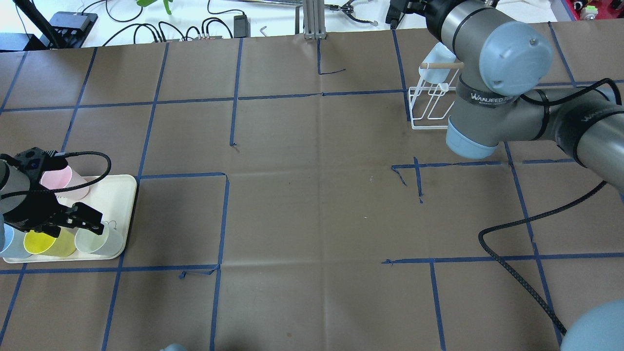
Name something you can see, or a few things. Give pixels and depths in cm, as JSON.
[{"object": "grey claw tool", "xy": [347, 8], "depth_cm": 121.4}, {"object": "aluminium frame post", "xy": [314, 10], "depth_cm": 97.5}, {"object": "black power adapter", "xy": [242, 27], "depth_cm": 120.2}]
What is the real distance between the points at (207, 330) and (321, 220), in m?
0.35
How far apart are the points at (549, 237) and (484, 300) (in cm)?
22.1
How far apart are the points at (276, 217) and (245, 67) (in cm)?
49.3
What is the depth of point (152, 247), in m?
0.83
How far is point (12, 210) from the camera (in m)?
0.53
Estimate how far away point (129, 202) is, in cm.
87.1
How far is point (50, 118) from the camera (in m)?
1.00
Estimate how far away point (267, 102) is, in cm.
98.0
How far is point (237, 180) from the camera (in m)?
0.89
